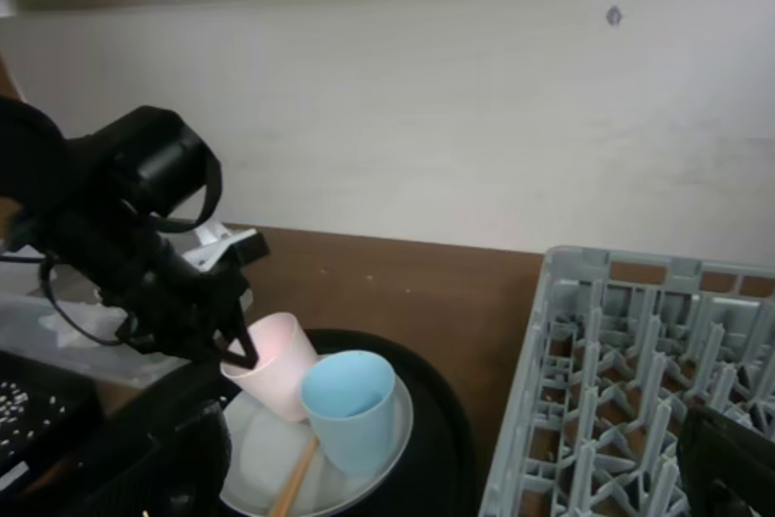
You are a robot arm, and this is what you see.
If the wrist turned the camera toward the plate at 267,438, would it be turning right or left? Left
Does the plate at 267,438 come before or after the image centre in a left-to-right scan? Before
